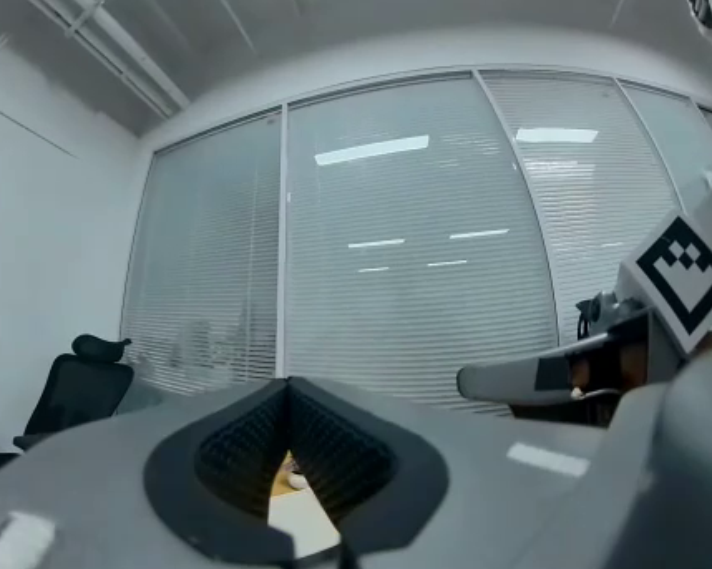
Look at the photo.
estimated 3D distance, the point at x=213, y=369 to the point at x=136, y=375 ... 56.6 cm
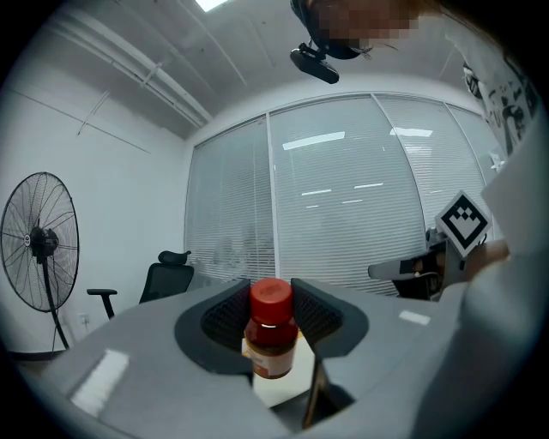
estimated 3D distance, the point at x=381, y=240 to the point at x=173, y=149 ... 243.6 cm
